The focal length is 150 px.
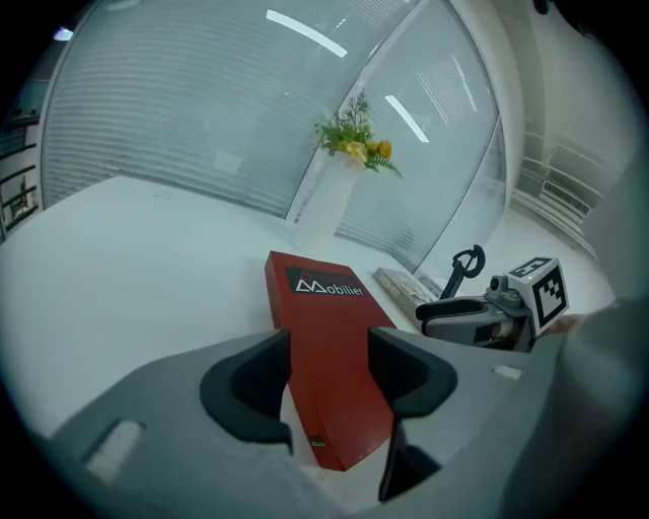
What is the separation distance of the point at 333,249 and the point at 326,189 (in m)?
0.205

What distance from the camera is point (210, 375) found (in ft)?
0.120

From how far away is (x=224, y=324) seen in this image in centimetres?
13.5

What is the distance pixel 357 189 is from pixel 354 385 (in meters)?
0.593

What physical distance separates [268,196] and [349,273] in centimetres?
34.6

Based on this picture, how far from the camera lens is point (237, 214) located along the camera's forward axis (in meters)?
0.344

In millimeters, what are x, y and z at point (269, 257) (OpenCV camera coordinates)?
(-83, 1, 219)

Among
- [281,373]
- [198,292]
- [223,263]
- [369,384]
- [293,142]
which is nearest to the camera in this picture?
[281,373]

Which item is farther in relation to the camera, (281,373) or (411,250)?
(411,250)

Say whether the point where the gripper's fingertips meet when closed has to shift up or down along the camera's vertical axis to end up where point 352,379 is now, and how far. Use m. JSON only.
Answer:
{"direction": "down", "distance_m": 0.055}

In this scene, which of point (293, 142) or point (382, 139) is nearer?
point (293, 142)

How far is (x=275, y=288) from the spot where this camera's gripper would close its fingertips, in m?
0.096

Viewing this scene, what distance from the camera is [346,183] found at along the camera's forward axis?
29.8cm

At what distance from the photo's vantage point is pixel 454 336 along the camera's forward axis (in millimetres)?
130

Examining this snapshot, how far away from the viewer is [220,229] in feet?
0.865

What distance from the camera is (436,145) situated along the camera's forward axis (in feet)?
1.790

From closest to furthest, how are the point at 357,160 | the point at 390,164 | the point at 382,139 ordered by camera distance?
the point at 357,160 < the point at 390,164 < the point at 382,139

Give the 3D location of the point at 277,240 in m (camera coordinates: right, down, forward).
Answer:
(-0.110, -0.039, 0.339)

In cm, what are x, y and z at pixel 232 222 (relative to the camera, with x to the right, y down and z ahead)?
(-20.6, -7.8, 30.5)

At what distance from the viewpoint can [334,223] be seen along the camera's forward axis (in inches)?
13.39

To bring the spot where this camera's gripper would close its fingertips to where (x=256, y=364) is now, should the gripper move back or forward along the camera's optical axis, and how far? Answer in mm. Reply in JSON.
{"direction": "back", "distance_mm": 57}

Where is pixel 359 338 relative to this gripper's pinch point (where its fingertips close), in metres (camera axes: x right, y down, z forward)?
(0.025, 0.025, 0.027)

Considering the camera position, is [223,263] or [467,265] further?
[467,265]

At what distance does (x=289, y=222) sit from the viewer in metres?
0.479

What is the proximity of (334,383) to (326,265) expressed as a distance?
0.593 feet

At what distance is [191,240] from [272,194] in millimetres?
293
